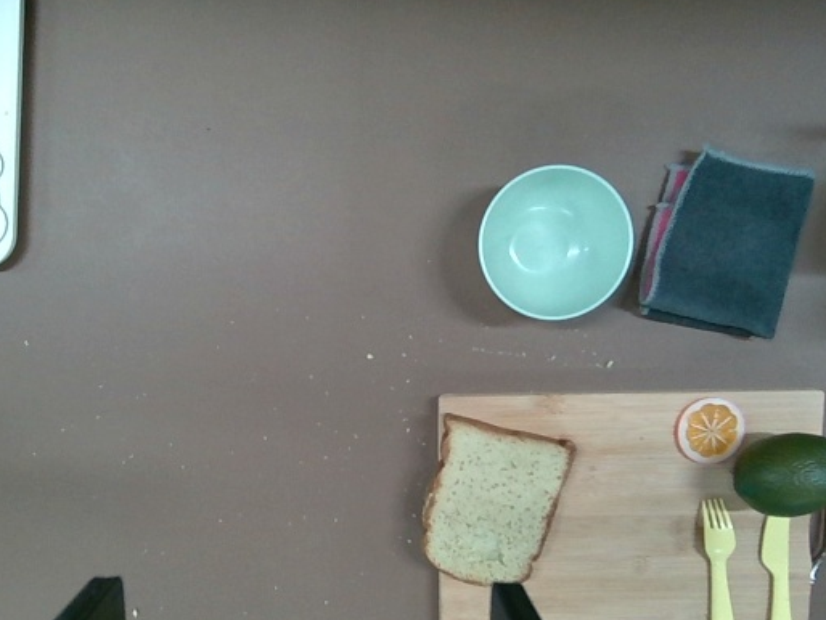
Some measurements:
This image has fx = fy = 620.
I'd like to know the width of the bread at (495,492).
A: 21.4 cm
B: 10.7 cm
B
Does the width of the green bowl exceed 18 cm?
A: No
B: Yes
A
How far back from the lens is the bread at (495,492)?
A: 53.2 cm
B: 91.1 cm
A
